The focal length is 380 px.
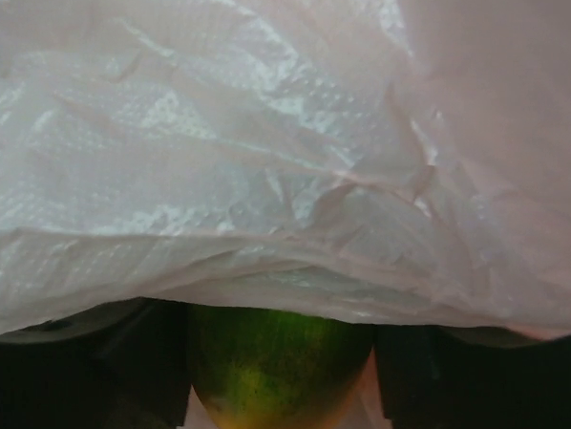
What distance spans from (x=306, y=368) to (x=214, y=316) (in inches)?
1.09

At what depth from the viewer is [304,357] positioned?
9.6cm

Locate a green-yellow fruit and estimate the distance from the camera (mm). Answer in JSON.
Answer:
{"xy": [279, 375], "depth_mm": 96}

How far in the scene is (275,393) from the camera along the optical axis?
95 mm

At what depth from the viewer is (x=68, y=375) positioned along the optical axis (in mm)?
53

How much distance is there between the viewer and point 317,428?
100 millimetres

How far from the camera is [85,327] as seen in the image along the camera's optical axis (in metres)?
0.076

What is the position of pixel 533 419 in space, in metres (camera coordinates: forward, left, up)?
(0.032, -0.022, -0.018)

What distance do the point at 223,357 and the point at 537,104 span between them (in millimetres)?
128

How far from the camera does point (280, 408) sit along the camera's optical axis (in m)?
0.095

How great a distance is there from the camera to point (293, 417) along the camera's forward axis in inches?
3.77

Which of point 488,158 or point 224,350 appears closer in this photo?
point 224,350

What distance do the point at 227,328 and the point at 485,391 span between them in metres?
0.072

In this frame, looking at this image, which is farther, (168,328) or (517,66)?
(517,66)

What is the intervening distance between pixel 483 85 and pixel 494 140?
0.77 inches

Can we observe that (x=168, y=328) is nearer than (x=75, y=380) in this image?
No

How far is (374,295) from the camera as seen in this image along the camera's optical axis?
3.82 inches

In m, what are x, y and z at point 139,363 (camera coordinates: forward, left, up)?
(0.069, 0.026, -0.027)
